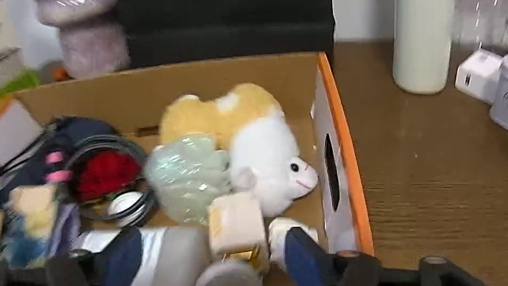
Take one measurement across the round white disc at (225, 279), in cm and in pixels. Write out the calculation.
Physical size ≈ 3.4 cm
Edges: (198, 279), (262, 279)
Apparent size = 262 − 198 = 64 px
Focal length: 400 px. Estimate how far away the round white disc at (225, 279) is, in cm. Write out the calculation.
Distance from the camera = focal length × physical size ÷ apparent size = 400 × 3.4 ÷ 64 = 21.2 cm
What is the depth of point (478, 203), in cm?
25.3
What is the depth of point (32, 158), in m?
0.340
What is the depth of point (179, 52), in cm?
46.9
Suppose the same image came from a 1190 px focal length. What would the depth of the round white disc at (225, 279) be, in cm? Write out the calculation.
Distance from the camera = focal length × physical size ÷ apparent size = 1190 × 3.4 ÷ 64 = 63.2 cm
